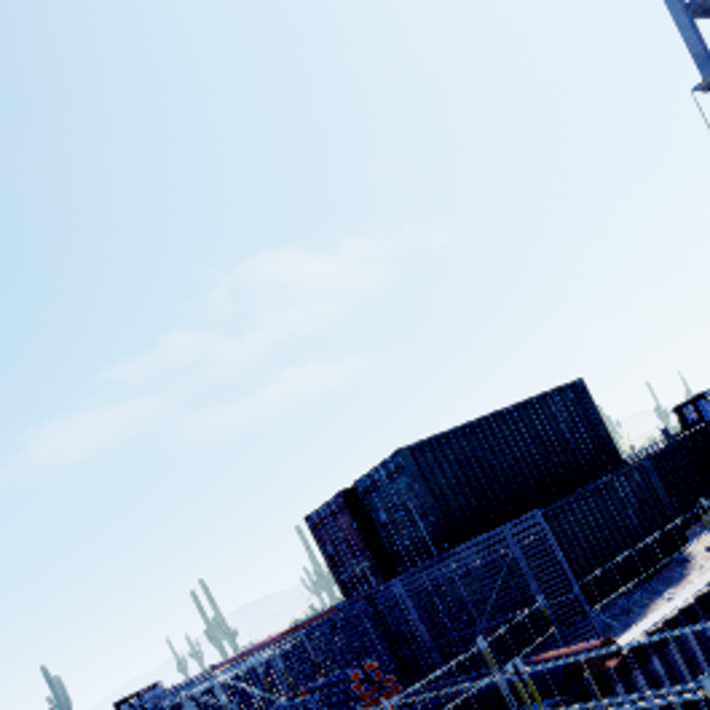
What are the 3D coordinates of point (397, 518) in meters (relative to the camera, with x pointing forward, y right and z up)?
(19.82, 1.08, -3.86)

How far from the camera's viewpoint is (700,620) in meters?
13.7

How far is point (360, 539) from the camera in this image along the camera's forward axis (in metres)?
21.3

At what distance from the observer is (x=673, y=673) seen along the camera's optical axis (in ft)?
42.8

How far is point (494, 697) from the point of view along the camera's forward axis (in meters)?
13.0

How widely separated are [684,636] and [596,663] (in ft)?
7.63

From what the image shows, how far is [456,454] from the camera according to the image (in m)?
19.5

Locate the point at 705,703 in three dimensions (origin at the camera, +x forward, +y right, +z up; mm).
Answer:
(13101, 5973, -5960)

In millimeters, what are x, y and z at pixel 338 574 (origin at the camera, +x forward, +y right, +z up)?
(22690, -313, -5902)

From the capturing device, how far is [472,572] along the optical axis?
16.8 metres

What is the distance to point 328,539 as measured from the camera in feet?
74.2

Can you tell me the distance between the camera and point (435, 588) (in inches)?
648

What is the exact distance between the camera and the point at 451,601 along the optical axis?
58.2ft
